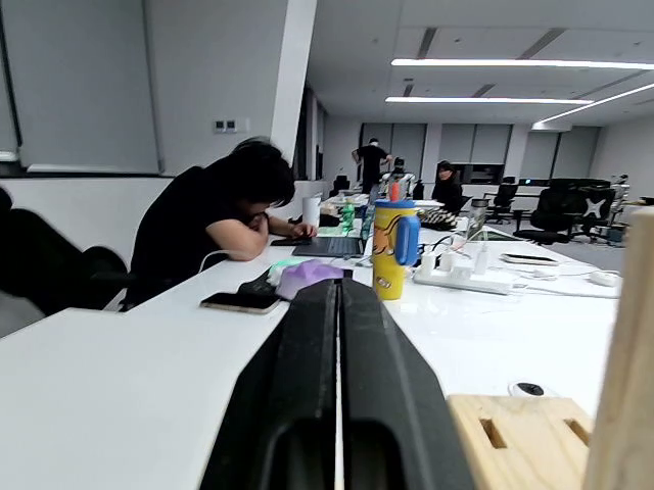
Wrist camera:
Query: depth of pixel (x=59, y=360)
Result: 40.8 centimetres
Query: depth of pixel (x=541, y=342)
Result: 50.3 centimetres
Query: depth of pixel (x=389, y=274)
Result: 65.7 centimetres
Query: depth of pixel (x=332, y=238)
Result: 128.9 centimetres
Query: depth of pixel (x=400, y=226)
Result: 60.9 centimetres
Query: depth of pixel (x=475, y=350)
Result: 47.4 centimetres
